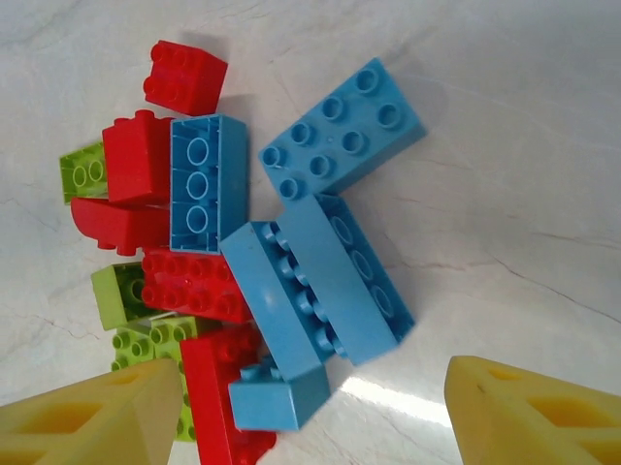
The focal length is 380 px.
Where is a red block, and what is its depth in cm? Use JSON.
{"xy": [184, 82], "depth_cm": 18.4}
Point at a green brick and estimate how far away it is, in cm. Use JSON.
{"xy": [117, 283], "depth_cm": 19.4}
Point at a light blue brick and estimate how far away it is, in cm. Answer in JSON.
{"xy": [210, 144], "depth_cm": 17.5}
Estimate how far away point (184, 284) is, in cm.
18.6
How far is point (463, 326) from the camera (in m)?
0.149
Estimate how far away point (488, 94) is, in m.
0.142
